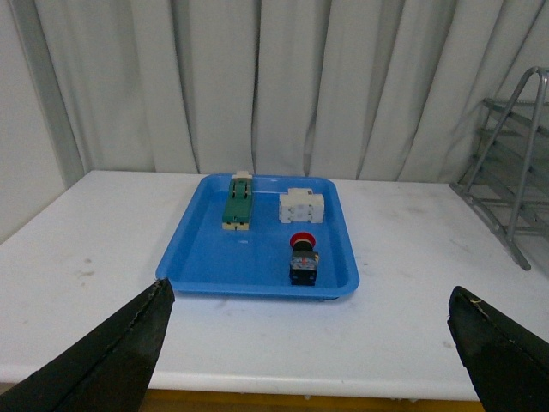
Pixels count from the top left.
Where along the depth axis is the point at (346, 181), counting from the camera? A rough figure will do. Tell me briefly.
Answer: Somewhere near 75 cm.
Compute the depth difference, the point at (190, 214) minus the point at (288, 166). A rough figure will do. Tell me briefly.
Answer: My estimate is -17 cm.
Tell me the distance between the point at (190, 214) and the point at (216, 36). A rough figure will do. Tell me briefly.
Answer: Around 31 cm, point to point.
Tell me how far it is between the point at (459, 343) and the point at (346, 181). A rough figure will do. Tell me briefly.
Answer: Around 68 cm.
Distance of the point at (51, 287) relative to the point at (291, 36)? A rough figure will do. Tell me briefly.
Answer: About 54 cm.
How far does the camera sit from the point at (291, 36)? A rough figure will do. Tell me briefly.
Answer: 59 cm from the camera.
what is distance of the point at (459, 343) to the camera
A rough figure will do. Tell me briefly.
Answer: Roughly 9 cm from the viewpoint.
